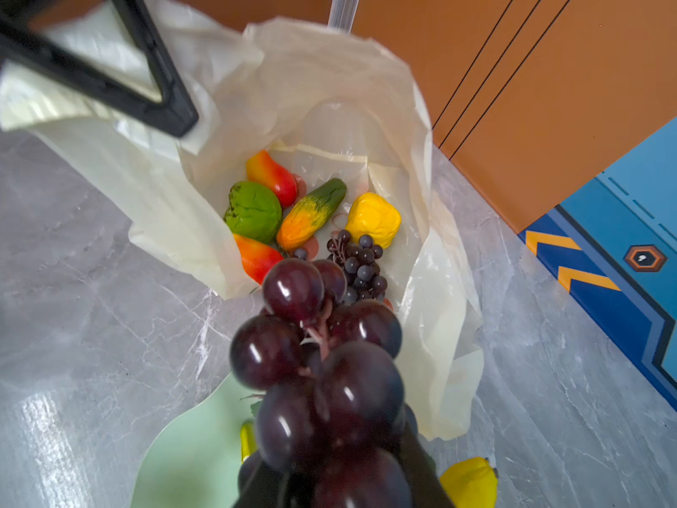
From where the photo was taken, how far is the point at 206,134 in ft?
0.463

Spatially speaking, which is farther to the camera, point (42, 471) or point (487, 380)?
point (487, 380)

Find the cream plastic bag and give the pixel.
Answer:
(326, 66)

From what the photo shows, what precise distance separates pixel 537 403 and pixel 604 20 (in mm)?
492

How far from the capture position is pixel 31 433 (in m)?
0.247

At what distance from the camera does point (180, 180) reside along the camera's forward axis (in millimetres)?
143

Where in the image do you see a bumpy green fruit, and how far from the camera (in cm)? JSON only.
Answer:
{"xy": [253, 211], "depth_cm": 33.0}

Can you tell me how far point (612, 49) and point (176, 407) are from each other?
66.4cm

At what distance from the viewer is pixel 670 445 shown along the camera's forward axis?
411 millimetres

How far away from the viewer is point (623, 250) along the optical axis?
44.3cm

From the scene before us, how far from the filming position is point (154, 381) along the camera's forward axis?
28.4cm

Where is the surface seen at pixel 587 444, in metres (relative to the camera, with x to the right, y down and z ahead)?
(0.333, 0.238, 0.376)

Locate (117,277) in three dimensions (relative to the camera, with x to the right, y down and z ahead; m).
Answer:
(-0.238, 0.023, 0.318)

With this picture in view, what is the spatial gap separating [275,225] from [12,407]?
267 mm

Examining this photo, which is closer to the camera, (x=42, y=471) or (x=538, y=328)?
(x=42, y=471)

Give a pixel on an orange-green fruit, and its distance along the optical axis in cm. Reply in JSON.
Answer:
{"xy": [310, 213], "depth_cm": 36.8}

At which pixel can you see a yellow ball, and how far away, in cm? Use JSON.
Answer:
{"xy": [372, 217], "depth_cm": 37.4}

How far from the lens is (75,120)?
108mm

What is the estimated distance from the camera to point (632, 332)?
47.4 centimetres

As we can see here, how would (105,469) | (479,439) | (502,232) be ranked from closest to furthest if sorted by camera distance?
(105,469)
(479,439)
(502,232)

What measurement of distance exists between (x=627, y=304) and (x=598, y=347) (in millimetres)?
87
